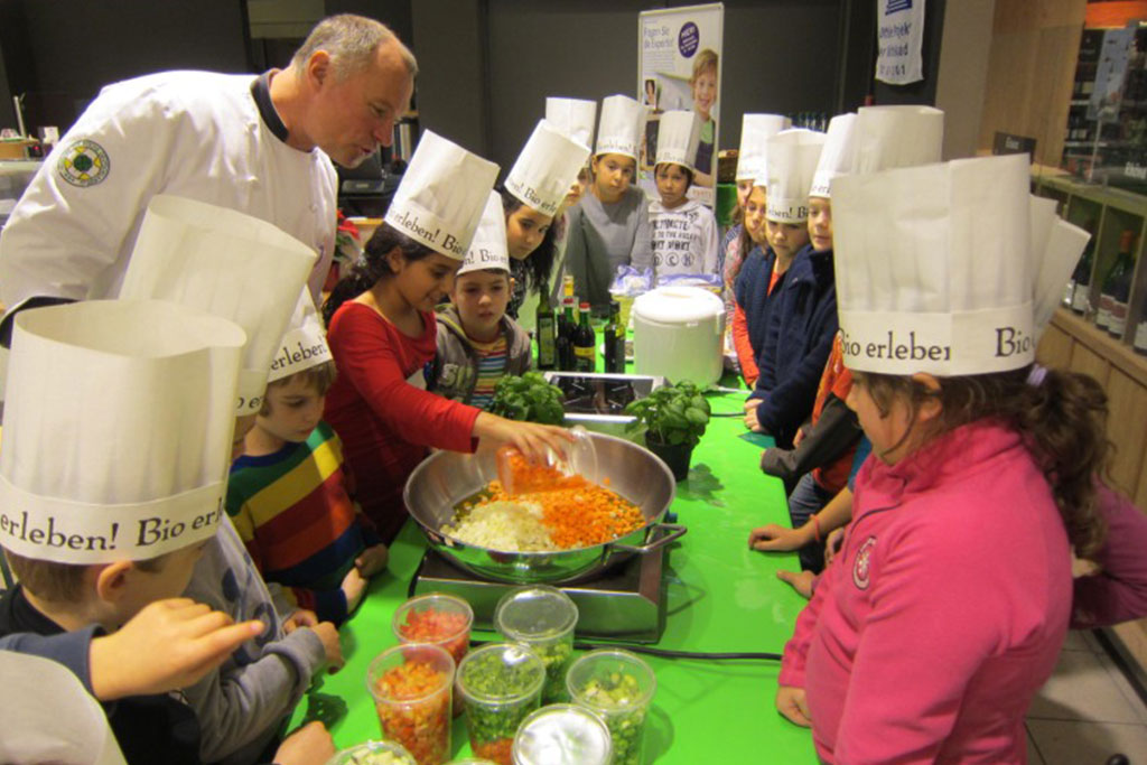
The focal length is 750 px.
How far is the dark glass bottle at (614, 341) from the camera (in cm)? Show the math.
Edges: (614, 300), (614, 373)
Physical size ≈ 21.4 cm
Size in pixels = 373 - 300 = 73 px
Depth = focal length × physical size / size in pixels = 750 × 21.4 / 73 = 219.9 cm
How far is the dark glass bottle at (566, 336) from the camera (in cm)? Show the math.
Edges: (567, 302), (565, 370)
Physical size ≈ 20.1 cm
Size in pixels = √((567 - 565)² + (370 - 302)²) = 68 px
Depth = focal length × physical size / size in pixels = 750 × 20.1 / 68 = 221.7 cm
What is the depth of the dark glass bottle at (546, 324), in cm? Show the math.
Edges: (544, 288), (547, 370)
Physical size ≈ 25.4 cm
Size in pixels = √((547 - 544)² + (370 - 288)²) = 82 px
Depth = focal length × physical size / size in pixels = 750 × 25.4 / 82 = 232.3 cm
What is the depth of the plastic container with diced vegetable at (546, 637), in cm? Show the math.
Edges: (543, 586), (544, 701)
Physical size ≈ 15.4 cm
Size in pixels = √((544 - 543)² + (701 - 586)²) = 115 px
Depth = focal length × physical size / size in pixels = 750 × 15.4 / 115 = 100.4 cm
